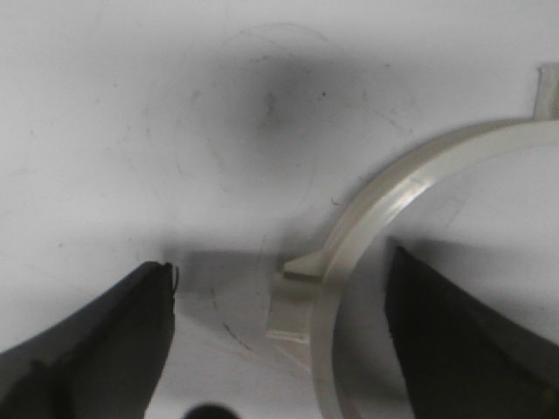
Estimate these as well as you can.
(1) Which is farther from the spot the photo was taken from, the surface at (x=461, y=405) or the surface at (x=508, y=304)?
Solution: the surface at (x=508, y=304)
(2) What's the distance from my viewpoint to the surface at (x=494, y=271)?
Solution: approx. 128 millimeters
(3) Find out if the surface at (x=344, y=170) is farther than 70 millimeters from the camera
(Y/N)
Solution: Y
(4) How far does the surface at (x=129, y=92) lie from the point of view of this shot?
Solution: approx. 123 millimeters
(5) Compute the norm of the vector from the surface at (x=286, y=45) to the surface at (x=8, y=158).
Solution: approx. 87 millimeters
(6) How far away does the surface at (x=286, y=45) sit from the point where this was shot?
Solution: approx. 121 millimeters
